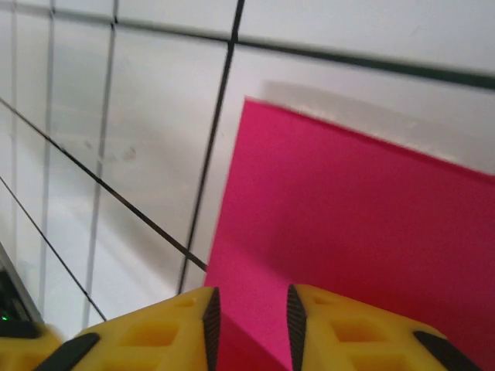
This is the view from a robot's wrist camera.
[request] Estimate the left/right move needed to align the gripper with the pink paper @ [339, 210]. Use m. Just the number. Use signs: + is left.
[reply] -0.026
[request] Tell me the distance between the camera and the pink paper. Use m. Just the number.
[reply] 0.094
[request] What up/down adjustment of the end effector, in its own frame, centers it on the pink paper, in m? Just the number. Count down as positive.
[reply] -0.024
